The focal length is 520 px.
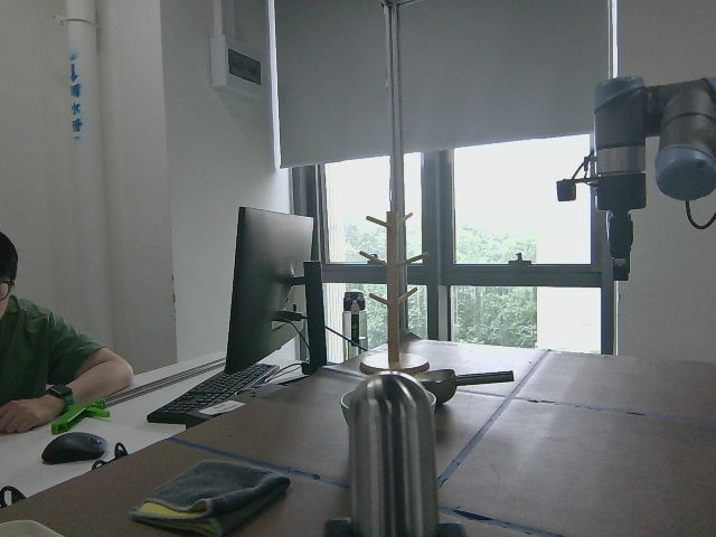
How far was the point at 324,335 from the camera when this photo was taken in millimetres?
1248

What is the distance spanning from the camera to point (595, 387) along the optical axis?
96.0 centimetres

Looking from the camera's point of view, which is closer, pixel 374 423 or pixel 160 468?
pixel 374 423

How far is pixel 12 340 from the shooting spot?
3.839ft

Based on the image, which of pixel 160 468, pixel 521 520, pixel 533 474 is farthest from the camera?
pixel 160 468

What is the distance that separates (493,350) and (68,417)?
3.171 ft

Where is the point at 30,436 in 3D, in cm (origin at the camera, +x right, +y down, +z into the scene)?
(-63.4, 32.0, 100.1)

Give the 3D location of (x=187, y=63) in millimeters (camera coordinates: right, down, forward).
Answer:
(-746, -909, 2268)

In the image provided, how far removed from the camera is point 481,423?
79.7 centimetres

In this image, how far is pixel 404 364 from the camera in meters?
1.053

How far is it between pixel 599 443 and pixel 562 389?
0.249m

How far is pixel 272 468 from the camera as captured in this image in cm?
65.9

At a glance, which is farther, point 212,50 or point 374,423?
point 212,50

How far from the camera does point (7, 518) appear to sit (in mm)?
559

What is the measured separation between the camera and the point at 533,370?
1087mm

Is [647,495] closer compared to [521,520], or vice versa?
[521,520]

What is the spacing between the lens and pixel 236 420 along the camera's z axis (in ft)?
2.782

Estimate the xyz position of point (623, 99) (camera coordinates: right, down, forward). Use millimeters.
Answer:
(424, -276, 830)

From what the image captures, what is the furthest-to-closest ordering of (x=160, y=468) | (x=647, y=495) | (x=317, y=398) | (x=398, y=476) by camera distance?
(x=317, y=398) > (x=160, y=468) > (x=647, y=495) > (x=398, y=476)

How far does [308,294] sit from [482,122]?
1439 millimetres

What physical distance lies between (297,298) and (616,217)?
74.0 centimetres

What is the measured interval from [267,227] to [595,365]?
0.761 m

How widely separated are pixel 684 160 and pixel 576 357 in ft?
1.975
